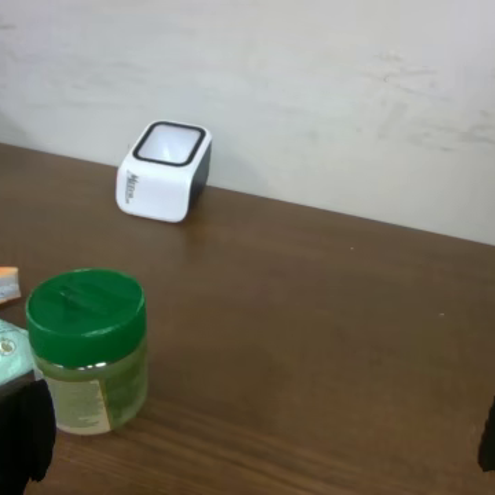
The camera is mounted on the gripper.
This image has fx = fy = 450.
1. Find: distance between gripper tips and the green-lidded jar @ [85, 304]. In cm, please. Format: JSON
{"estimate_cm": 19.3}
